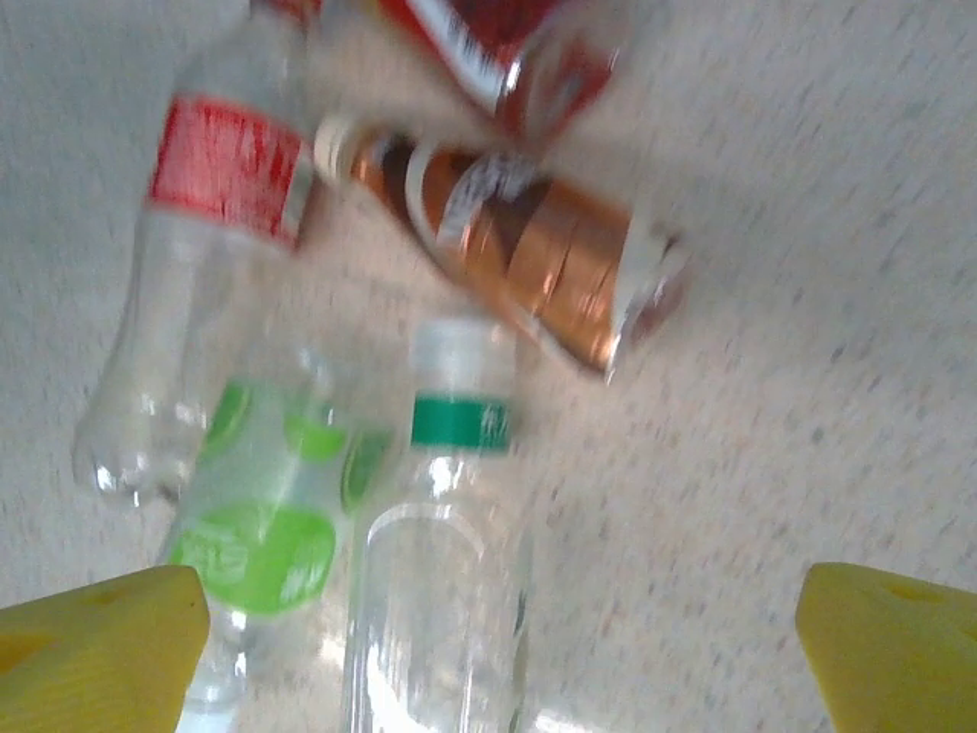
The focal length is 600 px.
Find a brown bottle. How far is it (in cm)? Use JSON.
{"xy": [561, 260], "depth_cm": 18.6}
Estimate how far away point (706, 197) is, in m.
0.238
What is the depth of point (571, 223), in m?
0.188
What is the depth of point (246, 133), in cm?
23.4
